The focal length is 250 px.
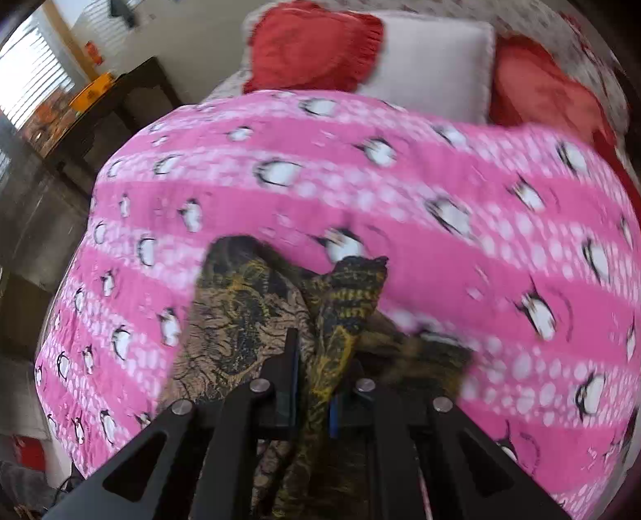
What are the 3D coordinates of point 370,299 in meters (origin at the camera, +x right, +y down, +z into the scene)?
(0.019, 0.015, 0.092)

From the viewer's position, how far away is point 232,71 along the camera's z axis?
3.237 feet

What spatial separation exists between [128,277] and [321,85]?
1.734 ft

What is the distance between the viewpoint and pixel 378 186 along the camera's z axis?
20.8cm

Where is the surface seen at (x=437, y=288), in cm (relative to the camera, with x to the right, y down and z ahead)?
(8.2, 1.9, 16.3)

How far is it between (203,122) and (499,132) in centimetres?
42.2

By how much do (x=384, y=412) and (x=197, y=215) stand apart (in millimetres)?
245

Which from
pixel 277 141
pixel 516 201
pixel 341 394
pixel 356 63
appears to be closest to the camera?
pixel 341 394

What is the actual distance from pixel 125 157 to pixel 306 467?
0.523 m

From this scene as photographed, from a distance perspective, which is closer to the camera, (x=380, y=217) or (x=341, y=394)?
(x=341, y=394)

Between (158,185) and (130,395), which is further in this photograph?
(158,185)

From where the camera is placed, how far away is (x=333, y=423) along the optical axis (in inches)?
2.53

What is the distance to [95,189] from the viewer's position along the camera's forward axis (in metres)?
0.343

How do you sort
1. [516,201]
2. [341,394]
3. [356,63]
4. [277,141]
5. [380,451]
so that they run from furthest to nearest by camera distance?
[356,63], [277,141], [516,201], [341,394], [380,451]

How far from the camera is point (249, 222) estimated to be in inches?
8.59

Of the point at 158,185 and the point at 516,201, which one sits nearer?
the point at 516,201

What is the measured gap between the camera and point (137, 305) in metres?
0.250

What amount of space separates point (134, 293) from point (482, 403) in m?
0.384

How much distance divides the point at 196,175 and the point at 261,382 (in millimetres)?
250

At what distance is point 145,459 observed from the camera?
3.8 centimetres

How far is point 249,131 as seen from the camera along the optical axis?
0.894 feet

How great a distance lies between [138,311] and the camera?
0.245m

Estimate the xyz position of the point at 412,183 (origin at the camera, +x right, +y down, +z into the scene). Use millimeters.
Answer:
(81, -68, 205)
